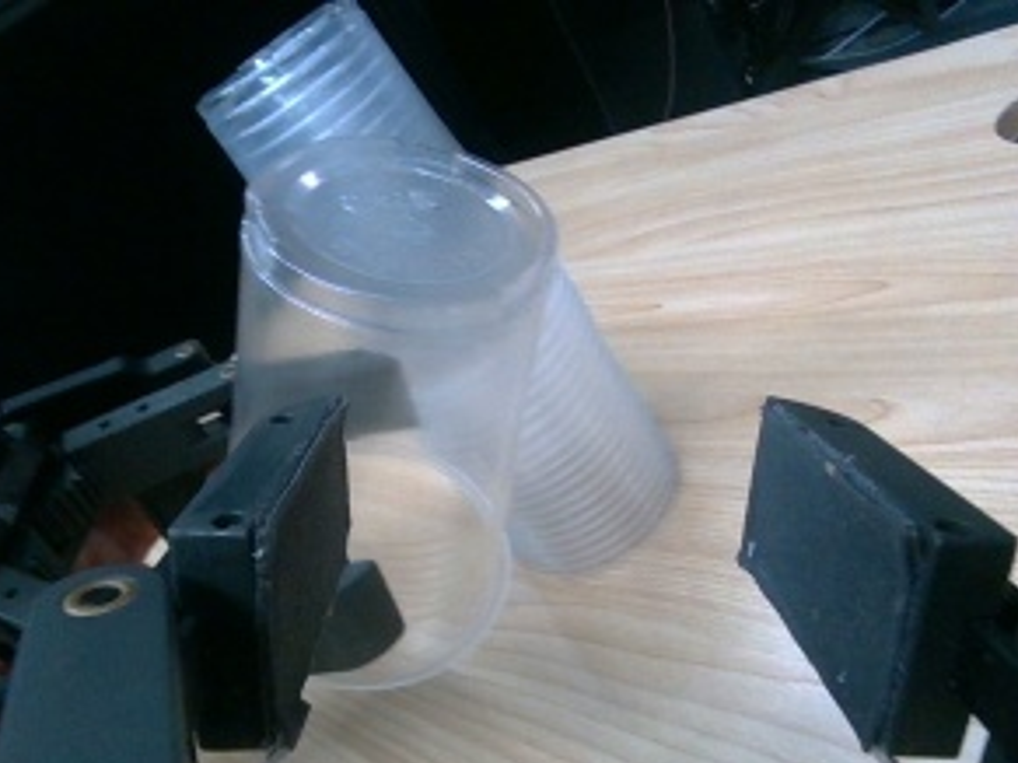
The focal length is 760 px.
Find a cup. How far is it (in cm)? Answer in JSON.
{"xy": [397, 236], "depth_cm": 12.4}
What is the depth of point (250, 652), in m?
0.073
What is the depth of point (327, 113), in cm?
18.2
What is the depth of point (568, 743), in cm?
22.1
